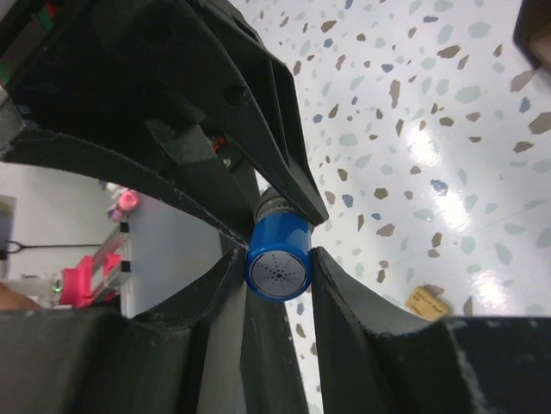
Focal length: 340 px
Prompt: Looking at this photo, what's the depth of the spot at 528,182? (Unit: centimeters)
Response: 25.8

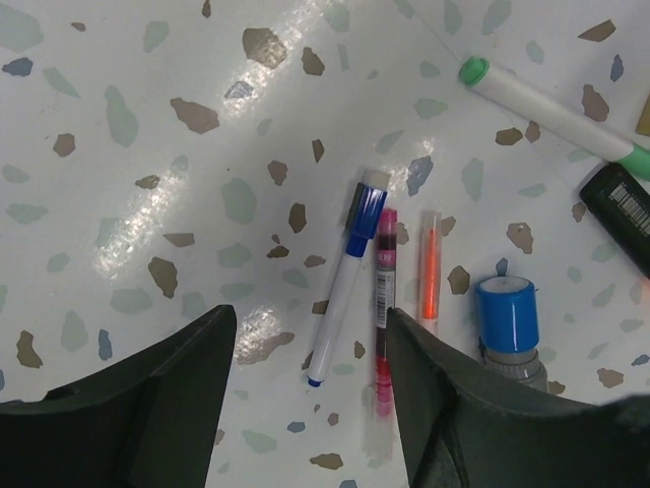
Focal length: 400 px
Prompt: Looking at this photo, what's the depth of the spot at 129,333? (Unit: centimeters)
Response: 18.9

